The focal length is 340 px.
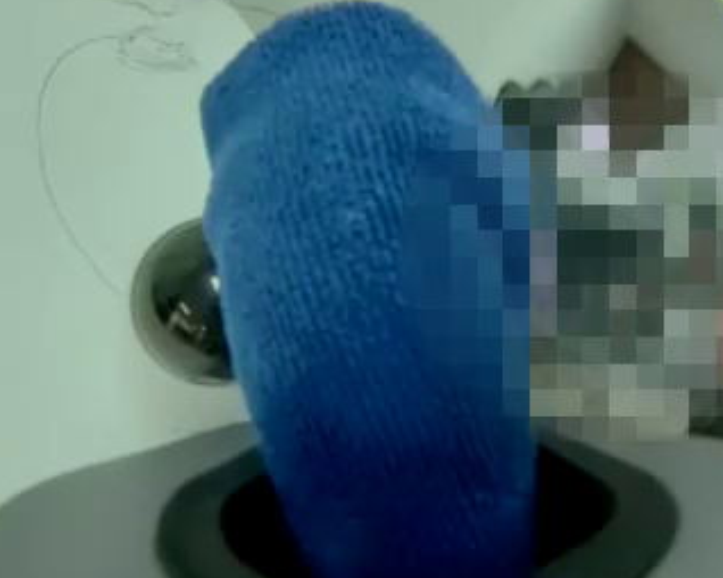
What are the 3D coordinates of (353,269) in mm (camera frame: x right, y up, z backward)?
(-1, 3, -55)

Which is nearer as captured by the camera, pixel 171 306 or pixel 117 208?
pixel 171 306

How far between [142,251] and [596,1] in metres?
3.247

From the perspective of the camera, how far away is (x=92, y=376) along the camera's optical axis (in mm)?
156

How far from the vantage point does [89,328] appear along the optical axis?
167 mm

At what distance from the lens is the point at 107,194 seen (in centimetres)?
21.1

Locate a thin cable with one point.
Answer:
(44, 146)

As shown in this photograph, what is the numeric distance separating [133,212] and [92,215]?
2.8 centimetres

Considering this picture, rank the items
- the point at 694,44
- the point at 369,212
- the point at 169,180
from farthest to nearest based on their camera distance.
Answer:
the point at 694,44, the point at 169,180, the point at 369,212

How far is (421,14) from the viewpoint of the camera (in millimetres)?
913

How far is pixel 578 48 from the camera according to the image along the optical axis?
7.368ft

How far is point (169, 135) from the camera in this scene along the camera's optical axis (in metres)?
0.271

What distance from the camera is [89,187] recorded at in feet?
0.670

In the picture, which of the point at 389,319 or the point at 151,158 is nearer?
the point at 389,319

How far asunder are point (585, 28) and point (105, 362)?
3418 millimetres

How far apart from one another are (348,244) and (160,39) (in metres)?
0.478

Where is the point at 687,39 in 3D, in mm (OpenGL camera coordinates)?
(2891, 2135, -1733)

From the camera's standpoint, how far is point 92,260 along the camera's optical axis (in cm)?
18.5
